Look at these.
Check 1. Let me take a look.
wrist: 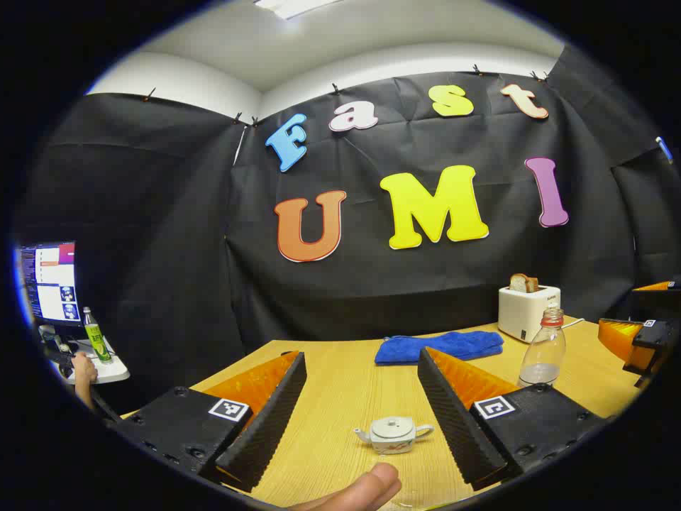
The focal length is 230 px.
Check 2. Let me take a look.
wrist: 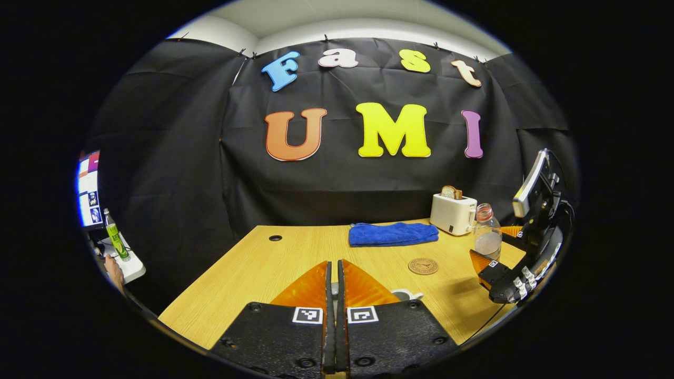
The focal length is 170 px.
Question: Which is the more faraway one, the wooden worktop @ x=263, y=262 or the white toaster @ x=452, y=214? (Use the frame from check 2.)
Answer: the white toaster

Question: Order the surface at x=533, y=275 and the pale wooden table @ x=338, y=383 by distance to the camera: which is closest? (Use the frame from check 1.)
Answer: the pale wooden table @ x=338, y=383

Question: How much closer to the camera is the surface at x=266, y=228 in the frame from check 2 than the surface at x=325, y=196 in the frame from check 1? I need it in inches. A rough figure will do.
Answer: 5in

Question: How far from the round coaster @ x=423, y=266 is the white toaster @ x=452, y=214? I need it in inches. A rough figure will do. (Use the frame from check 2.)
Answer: 11in

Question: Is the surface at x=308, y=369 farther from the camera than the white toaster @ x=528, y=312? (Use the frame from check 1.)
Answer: yes

